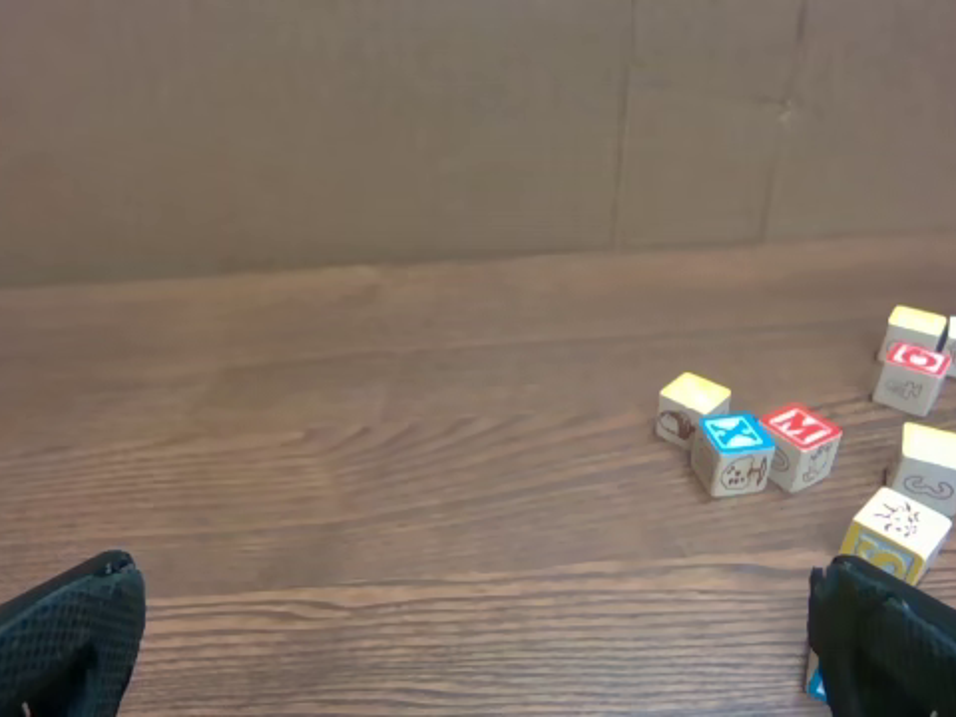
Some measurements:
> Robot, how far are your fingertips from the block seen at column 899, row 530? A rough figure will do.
26 centimeters
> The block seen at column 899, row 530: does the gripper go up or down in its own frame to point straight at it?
down
